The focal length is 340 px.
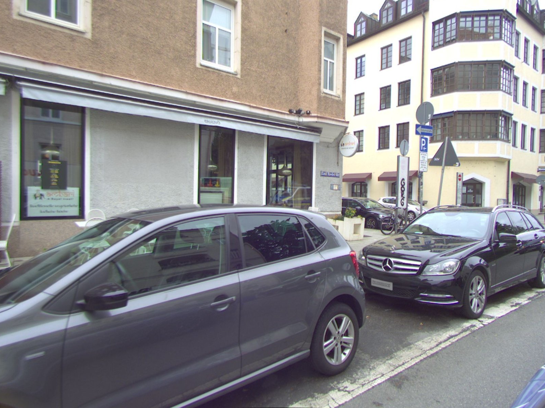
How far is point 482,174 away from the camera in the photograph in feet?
73.6

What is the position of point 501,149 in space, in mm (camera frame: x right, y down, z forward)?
(15061, -3482, 21840)

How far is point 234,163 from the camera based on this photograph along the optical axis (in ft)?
32.2

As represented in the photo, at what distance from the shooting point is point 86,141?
7.60 metres

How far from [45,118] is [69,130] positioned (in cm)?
304

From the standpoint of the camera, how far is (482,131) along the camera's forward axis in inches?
879

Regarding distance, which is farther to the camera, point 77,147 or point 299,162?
point 299,162

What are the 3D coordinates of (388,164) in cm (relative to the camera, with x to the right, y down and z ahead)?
(938, -313, 2711)

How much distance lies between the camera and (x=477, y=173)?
22.5 m

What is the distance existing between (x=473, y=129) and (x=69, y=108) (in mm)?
23458

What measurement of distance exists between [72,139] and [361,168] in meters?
24.8

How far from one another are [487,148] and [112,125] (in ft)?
75.0

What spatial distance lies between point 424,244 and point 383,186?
23.9m

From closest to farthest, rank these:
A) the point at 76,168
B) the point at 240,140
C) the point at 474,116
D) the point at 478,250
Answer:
1. the point at 478,250
2. the point at 76,168
3. the point at 240,140
4. the point at 474,116

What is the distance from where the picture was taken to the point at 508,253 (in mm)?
4915

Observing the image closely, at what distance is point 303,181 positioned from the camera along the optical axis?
39.9 feet

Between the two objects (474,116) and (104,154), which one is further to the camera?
(474,116)

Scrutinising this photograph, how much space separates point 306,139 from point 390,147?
59.0ft

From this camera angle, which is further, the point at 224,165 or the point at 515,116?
the point at 515,116

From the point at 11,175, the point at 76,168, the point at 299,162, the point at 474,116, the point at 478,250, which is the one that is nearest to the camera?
the point at 478,250

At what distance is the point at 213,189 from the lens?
9867 millimetres

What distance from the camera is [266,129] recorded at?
10.1 meters

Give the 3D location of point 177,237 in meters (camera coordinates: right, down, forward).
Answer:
(-0.96, 0.33, 3.45)
